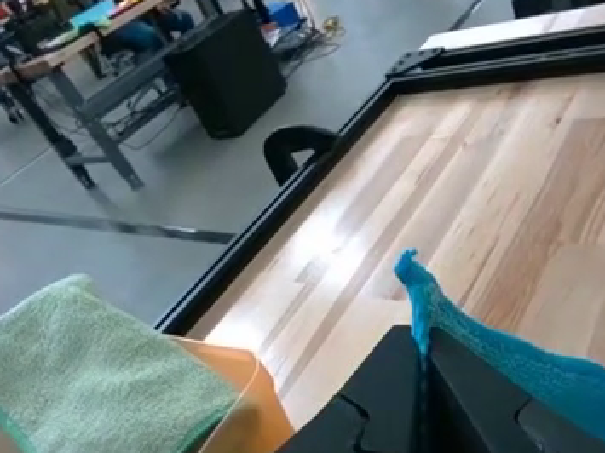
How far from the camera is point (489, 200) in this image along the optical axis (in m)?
0.44

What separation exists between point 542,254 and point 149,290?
224.8cm

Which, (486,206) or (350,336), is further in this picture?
(486,206)

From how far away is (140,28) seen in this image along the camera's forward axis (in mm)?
3787

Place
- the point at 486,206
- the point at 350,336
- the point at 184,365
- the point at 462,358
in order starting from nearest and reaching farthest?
the point at 462,358 < the point at 184,365 < the point at 350,336 < the point at 486,206

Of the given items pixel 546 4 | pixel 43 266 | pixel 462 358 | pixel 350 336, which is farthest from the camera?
pixel 43 266

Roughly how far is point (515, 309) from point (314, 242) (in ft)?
0.71

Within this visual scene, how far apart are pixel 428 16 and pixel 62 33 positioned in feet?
7.60

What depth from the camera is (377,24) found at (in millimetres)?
4157

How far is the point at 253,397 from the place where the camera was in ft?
1.00

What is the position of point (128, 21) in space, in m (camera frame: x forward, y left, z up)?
(3.429, 0.992, 1.189)

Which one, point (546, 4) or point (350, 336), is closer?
point (350, 336)

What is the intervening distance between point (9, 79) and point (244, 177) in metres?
1.62

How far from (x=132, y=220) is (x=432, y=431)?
10.593 ft

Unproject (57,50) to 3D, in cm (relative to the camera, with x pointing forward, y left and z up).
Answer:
(326.2, 132.2, 95.8)

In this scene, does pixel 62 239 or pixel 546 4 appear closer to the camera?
pixel 546 4

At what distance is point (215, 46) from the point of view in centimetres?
335.6

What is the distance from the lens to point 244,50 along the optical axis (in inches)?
137.79

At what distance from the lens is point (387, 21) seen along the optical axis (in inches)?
162.49

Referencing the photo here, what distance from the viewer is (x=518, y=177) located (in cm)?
45.0

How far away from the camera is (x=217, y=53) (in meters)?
3.36

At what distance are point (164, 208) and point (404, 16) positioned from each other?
2264mm

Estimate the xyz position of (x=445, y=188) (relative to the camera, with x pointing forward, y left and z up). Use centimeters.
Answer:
(48.7, -12.9, 3.4)
